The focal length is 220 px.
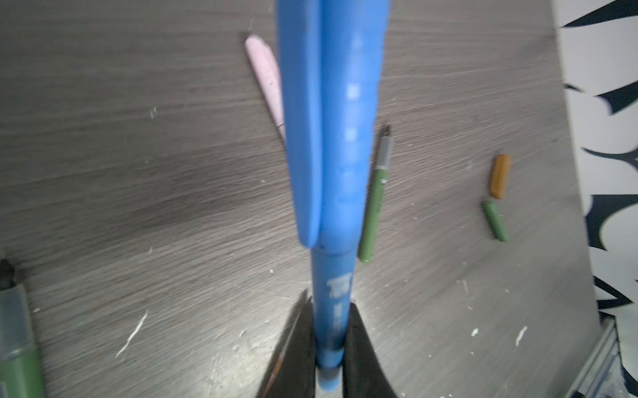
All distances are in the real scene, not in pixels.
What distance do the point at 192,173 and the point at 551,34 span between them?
24.57 inches

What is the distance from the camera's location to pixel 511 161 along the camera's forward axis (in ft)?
1.06

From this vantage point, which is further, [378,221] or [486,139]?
[486,139]

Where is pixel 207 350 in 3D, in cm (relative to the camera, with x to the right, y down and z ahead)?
(-7.7, 9.8, 14.6)

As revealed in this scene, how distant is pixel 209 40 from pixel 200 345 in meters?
0.19

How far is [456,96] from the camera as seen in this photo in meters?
0.27

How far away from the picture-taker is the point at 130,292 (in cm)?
12.9

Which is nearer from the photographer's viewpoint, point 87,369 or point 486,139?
point 87,369

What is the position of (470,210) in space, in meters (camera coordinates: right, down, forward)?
(0.181, 0.023, 0.277)

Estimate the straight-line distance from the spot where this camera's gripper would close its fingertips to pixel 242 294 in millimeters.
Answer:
86

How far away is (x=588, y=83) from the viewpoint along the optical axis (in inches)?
17.19

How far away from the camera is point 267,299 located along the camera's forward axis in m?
0.16

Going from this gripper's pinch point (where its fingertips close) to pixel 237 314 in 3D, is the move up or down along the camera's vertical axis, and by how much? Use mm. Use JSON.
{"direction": "down", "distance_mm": 30}

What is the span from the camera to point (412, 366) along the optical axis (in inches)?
8.87

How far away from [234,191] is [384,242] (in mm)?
142

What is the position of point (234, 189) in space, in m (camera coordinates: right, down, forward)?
(-0.063, -0.002, 0.156)

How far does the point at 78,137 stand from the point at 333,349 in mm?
165

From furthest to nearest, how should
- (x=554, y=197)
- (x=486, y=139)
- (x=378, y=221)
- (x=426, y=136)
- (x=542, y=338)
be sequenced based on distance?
1. (x=554, y=197)
2. (x=542, y=338)
3. (x=486, y=139)
4. (x=426, y=136)
5. (x=378, y=221)

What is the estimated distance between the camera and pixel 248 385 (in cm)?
15.6

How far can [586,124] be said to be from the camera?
1.480ft

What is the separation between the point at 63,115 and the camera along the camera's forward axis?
120 mm

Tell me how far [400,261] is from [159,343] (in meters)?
0.20

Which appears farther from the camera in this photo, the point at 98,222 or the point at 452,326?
the point at 452,326

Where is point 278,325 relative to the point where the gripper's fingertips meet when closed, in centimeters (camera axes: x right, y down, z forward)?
(-3.5, 4.4, 7.2)

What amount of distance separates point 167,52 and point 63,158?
0.08 m

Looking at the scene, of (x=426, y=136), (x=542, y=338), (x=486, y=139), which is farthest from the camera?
(x=542, y=338)

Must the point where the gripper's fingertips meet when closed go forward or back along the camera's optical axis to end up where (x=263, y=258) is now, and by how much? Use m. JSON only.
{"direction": "forward", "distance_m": 0.069}
